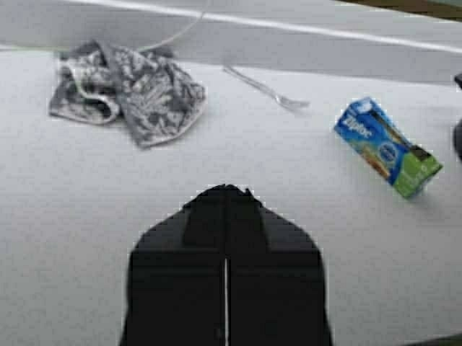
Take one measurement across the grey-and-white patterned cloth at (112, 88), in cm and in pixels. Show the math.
Physical size ≈ 21.4 cm
Endpoints: (61, 78), (203, 108)
Size in pixels = √((203 − 61)² + (108 − 78)²) = 145 px
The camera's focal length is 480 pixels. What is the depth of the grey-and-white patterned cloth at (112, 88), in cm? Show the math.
Depth = focal length × physical size ÷ size in pixels = 480 × 21.4 ÷ 145 = 70.8 cm
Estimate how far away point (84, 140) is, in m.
0.657
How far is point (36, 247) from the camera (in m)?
0.535
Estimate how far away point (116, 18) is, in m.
0.735
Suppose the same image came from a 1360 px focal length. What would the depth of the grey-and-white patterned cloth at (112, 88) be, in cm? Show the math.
Depth = focal length × physical size ÷ size in pixels = 1360 × 21.4 ÷ 145 = 200.7 cm
